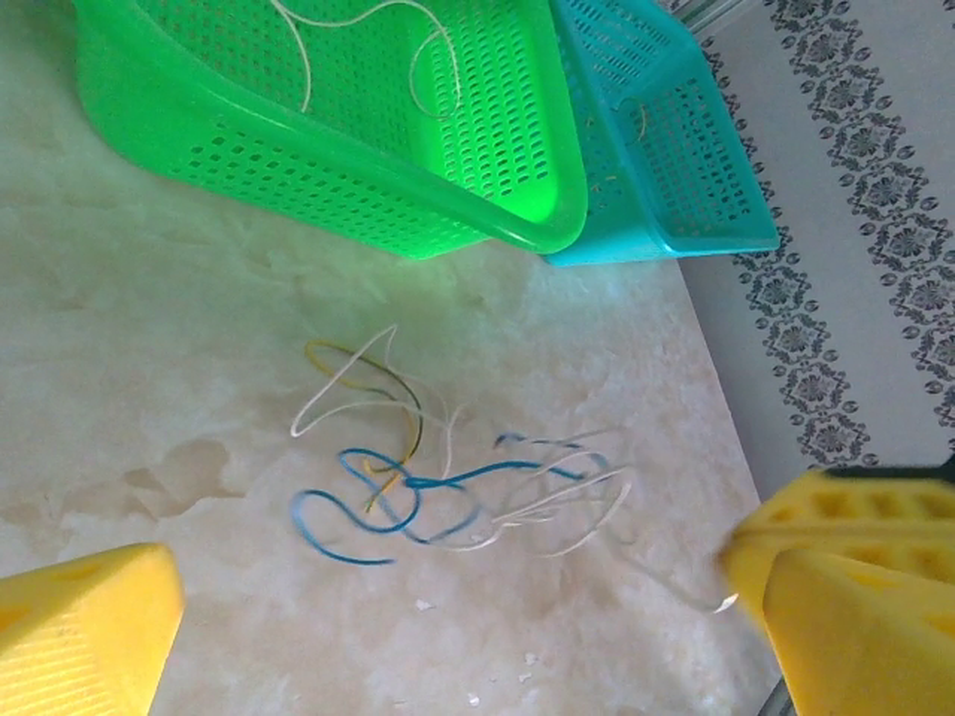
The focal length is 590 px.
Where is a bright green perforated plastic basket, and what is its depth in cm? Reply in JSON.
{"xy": [190, 82], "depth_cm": 17.1}
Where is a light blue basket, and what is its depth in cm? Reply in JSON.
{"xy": [675, 190], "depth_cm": 67.5}
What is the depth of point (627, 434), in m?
0.475
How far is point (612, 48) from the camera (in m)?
0.581
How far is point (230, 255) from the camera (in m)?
0.271
